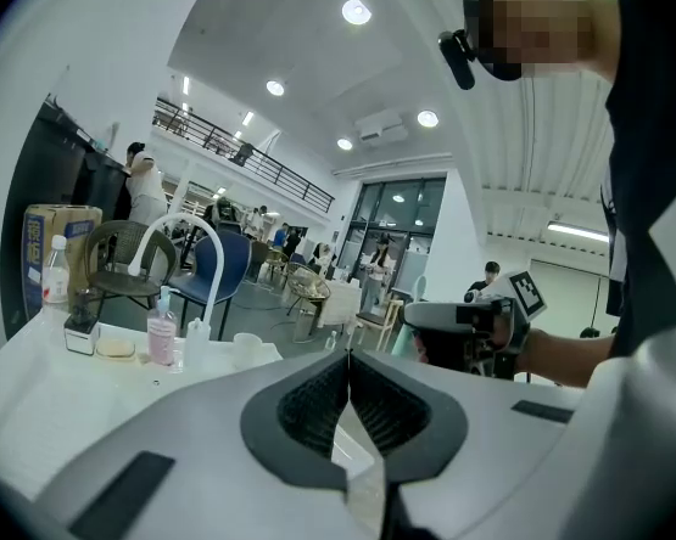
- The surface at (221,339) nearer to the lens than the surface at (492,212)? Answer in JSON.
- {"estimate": true}
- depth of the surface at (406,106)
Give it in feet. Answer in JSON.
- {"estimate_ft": 11.3}
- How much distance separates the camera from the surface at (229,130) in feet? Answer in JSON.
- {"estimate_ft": 15.2}
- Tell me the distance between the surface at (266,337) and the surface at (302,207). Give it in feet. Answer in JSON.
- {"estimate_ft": 17.7}
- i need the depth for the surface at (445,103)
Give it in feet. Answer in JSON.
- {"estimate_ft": 3.3}
